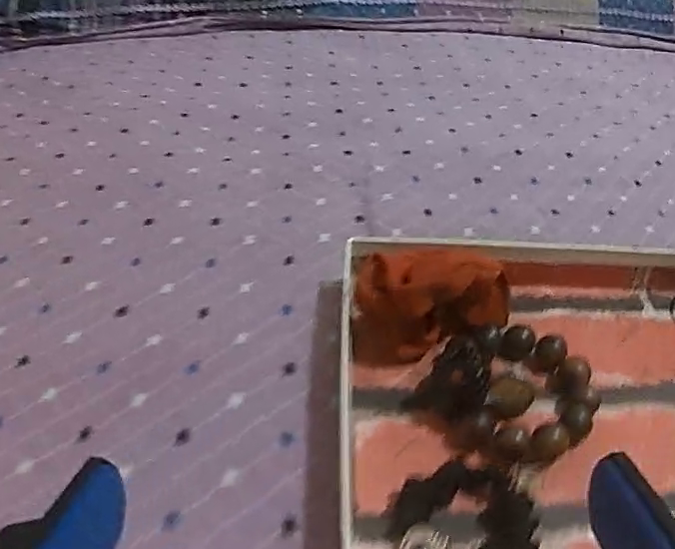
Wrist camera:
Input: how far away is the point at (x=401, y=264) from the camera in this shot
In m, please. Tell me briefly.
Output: In this image, the depth of the point at (x=401, y=264) is roughly 0.337 meters.
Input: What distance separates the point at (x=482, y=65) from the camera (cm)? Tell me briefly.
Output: In this image, the depth of the point at (x=482, y=65) is roughly 79.8 centimeters.
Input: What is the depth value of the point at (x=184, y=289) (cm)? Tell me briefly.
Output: Looking through the camera, the point at (x=184, y=289) is about 40.3 centimeters away.
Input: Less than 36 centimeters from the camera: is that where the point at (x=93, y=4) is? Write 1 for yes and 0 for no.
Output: 0
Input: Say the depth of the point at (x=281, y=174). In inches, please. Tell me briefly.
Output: The point at (x=281, y=174) lies at roughly 20.8 inches from the camera.
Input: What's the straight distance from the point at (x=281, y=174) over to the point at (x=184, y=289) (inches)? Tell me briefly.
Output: Measured point to point, the point at (x=281, y=174) and the point at (x=184, y=289) are 6.6 inches apart.
